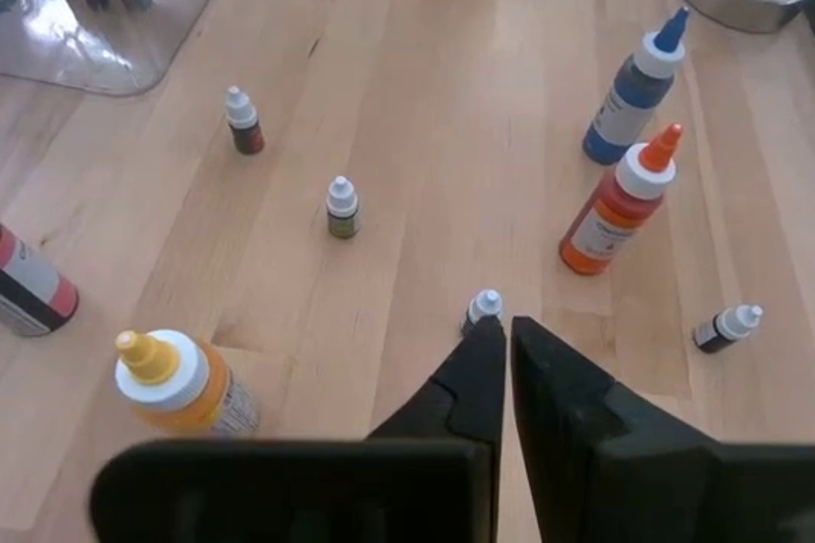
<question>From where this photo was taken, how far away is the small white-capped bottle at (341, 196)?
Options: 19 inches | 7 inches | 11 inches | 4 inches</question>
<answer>11 inches</answer>
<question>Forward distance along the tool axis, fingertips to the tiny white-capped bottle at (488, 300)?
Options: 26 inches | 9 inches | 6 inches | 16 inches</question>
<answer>6 inches</answer>
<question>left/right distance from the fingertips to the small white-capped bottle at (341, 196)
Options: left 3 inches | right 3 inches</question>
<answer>left 3 inches</answer>
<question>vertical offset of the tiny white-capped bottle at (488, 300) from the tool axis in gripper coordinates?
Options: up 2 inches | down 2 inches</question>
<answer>down 2 inches</answer>
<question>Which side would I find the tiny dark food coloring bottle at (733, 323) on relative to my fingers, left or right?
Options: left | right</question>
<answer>right</answer>
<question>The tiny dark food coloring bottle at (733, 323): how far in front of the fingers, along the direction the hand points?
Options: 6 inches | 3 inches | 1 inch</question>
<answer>6 inches</answer>
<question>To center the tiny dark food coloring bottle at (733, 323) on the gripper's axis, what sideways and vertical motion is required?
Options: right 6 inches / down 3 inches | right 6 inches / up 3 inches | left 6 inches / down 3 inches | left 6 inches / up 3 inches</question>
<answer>right 6 inches / down 3 inches</answer>
